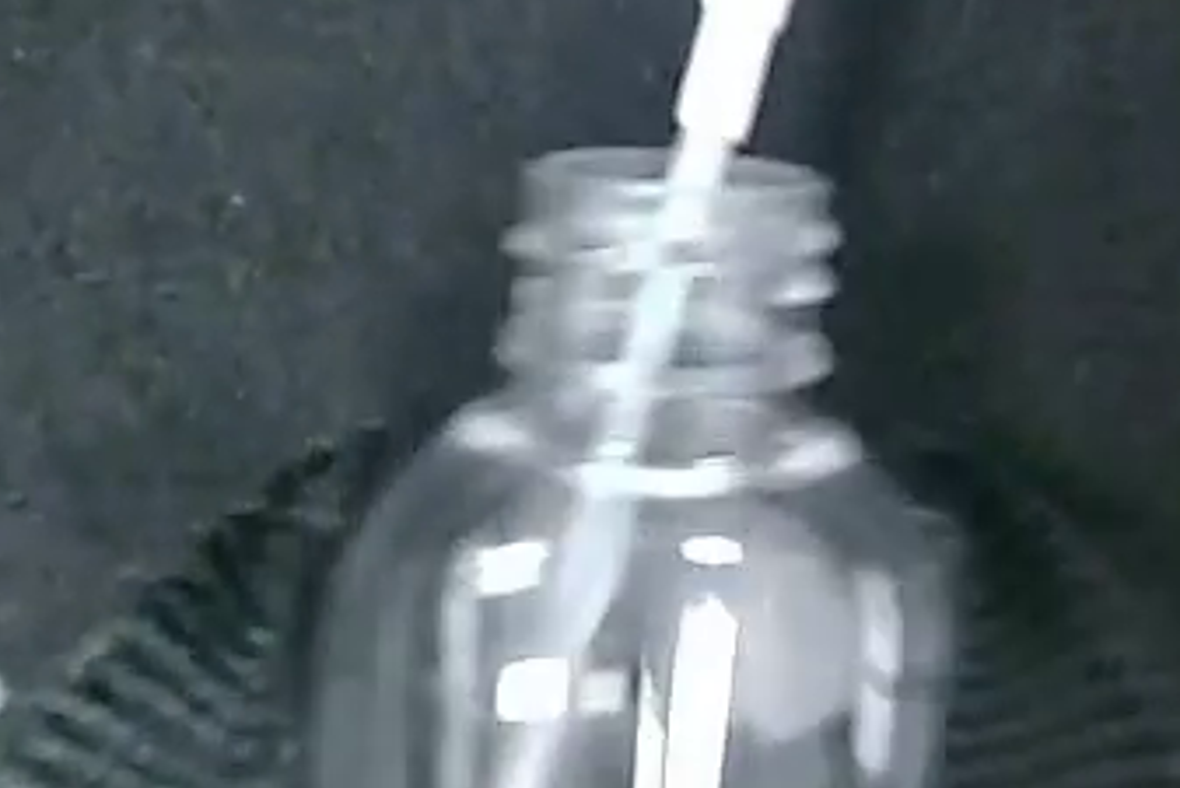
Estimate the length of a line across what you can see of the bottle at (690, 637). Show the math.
Physical span ≈ 4.3 cm
Opposite edges: (325, 619), (951, 651)
Span in pixels = √((951 − 325)² + (651 − 619)²) = 627 px
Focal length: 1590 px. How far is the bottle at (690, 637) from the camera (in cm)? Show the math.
Distance = focal length × physical span / span in pixels = 1590 × 4.3 / 627 = 10.9 cm
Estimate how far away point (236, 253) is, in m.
0.127
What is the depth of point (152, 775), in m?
0.096
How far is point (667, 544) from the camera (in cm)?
10.8
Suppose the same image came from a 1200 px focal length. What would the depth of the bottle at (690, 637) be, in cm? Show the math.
Distance = focal length × physical span / span in pixels = 1200 × 4.3 / 627 = 8.2 cm
